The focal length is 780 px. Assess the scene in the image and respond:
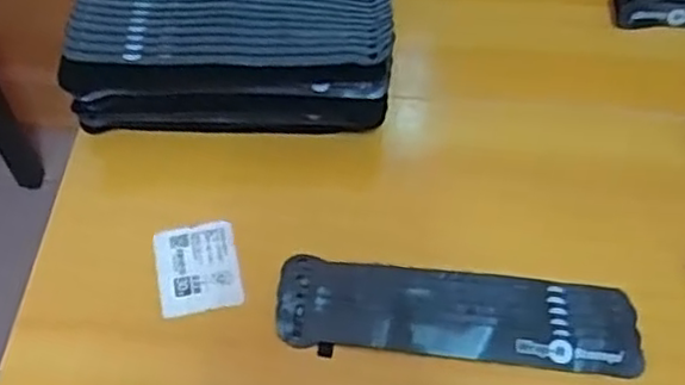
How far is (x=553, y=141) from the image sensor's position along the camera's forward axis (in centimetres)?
55.7

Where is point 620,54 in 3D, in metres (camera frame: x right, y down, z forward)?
(0.196, -0.098, 0.574)

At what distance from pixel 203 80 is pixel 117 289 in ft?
0.466

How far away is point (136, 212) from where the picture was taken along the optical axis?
0.511 metres

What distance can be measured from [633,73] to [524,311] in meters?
0.211

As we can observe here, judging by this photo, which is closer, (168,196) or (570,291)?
(570,291)

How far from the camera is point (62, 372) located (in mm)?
440

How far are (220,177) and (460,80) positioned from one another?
192 millimetres

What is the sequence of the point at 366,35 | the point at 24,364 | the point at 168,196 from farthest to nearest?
the point at 168,196, the point at 366,35, the point at 24,364

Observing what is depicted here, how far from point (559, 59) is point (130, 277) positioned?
1.114ft

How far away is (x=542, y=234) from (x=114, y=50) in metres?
0.304

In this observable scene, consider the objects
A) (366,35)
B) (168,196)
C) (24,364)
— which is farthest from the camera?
(168,196)

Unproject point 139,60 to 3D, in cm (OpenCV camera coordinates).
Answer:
(-12.5, -8.2, 47.3)

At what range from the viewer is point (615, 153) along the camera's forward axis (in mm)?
543

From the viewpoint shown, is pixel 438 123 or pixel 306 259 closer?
pixel 306 259

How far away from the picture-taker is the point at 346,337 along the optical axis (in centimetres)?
44.7

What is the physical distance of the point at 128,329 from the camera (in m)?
0.464

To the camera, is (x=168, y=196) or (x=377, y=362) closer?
(x=377, y=362)

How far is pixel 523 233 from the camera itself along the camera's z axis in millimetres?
536

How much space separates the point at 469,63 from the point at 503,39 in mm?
29

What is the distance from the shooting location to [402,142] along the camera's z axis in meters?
0.584

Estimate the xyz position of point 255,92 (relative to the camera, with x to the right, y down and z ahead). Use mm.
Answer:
(-56, -64, 494)

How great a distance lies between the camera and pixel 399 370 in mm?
447
